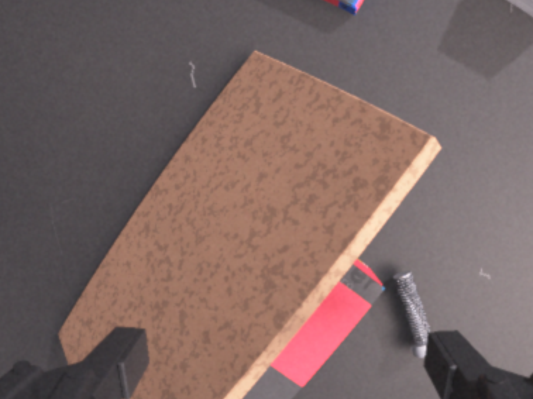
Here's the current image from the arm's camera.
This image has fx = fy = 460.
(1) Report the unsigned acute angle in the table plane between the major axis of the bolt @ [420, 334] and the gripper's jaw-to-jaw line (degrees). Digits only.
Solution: 68
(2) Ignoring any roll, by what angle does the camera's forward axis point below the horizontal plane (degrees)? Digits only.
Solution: 85
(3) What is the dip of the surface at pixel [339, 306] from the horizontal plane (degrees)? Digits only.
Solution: 0
